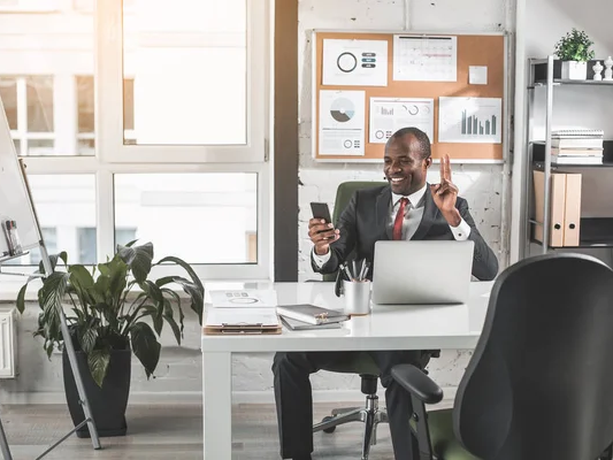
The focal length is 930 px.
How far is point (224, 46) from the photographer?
14.4 ft

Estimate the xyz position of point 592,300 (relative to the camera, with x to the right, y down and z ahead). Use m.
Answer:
(0.62, 0.15, 2.02)

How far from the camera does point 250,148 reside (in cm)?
438

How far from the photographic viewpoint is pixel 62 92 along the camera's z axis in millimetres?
4338

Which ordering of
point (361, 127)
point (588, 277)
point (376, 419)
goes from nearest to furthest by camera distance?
point (588, 277), point (376, 419), point (361, 127)

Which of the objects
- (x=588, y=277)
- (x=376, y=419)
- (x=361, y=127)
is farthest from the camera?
(x=361, y=127)

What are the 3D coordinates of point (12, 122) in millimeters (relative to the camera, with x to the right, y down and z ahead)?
(-1380, -504, 4345)

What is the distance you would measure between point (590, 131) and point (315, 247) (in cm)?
148

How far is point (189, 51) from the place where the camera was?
14.3 feet

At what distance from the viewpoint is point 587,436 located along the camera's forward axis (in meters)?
2.11

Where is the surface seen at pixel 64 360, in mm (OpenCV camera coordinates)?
(-983, 531, 3774)

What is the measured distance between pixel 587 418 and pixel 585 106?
251 centimetres

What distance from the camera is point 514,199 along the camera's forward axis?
14.0 ft

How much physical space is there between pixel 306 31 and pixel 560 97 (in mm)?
1216

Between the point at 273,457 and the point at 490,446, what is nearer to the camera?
the point at 490,446

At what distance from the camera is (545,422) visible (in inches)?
81.2

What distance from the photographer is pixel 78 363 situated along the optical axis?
3746 mm

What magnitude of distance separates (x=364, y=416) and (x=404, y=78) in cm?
155

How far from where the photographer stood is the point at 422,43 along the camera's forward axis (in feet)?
13.7

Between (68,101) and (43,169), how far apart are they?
340 millimetres

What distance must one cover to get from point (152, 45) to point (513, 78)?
1680 millimetres

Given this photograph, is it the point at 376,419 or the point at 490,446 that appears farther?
the point at 376,419

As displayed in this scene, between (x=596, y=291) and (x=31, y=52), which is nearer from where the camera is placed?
(x=596, y=291)
